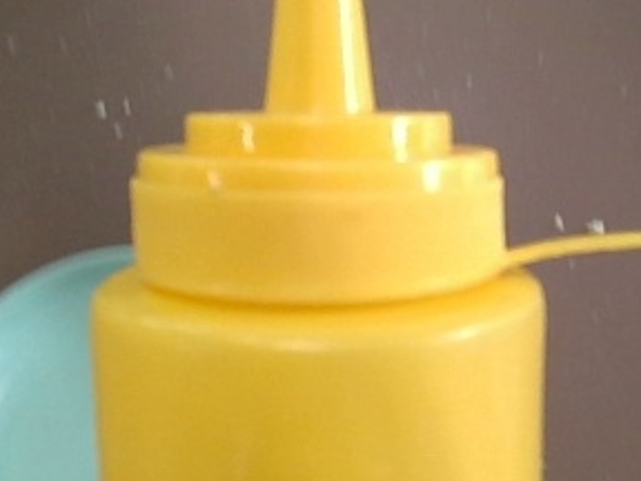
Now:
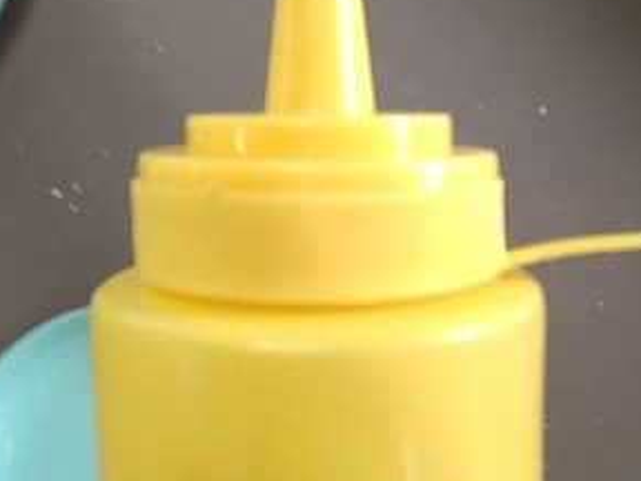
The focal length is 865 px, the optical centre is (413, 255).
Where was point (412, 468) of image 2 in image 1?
moved
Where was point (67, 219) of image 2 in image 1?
[110, 142]
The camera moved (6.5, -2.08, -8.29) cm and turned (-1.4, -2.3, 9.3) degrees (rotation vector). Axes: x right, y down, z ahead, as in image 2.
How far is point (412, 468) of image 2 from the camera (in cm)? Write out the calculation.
In image 1: it moved, so can't triangulate
Estimated depth ≈ 8.4 cm
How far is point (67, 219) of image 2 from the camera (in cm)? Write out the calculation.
In image 1: (110, 142)
Lens distortion: small
Without the rotation = (110, 142) rotated by (1.4, 2.3, -9.3) degrees = (132, 169)
Disparity in x = 132 - 67 = 65 px
Pixels from centre = 132 - 413 = -281 px
Depth = (focal length * move right - pixels from centre * move ahead) / disparity = (865 * 6.5 - (-281) * (-8.29)) / 65 = (5622.5 - 2329.49) / 65 = 3293.01 / 65 = 50.7 cm
